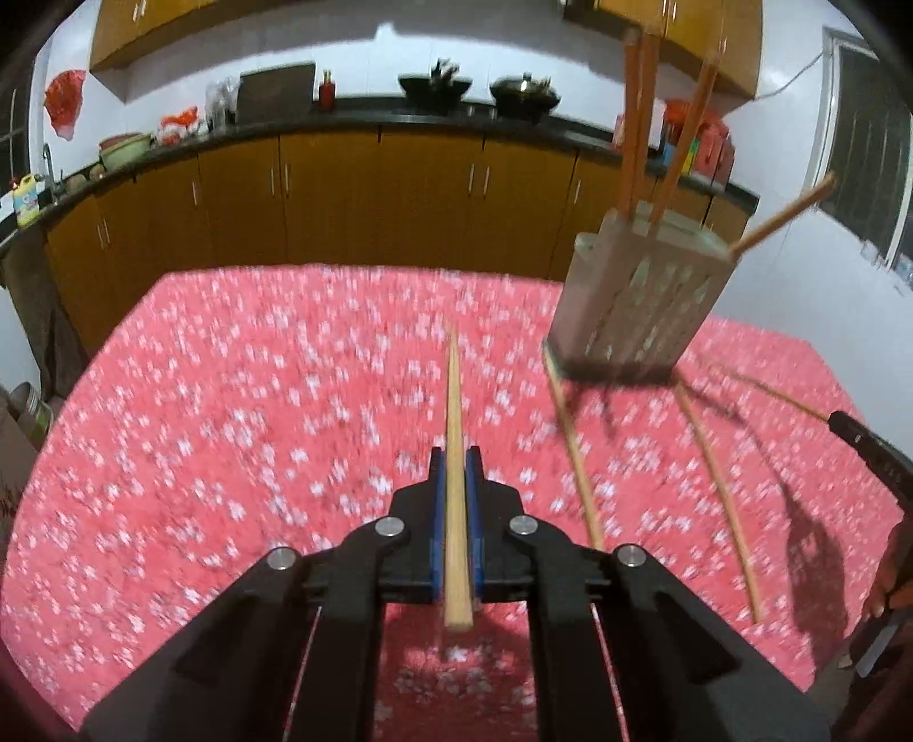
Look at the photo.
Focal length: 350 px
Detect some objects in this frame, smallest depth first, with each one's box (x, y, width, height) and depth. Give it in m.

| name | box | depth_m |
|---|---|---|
| wooden cabinet | [199, 138, 87, 128] | 1.072 |
| wooden cabinet | [280, 131, 105, 133] | 1.140 |
| wooden cabinet | [378, 132, 105, 138] | 1.181 |
| wooden cabinet | [466, 140, 109, 138] | 1.248 |
| wooden cabinet | [704, 196, 46, 48] | 1.315 |

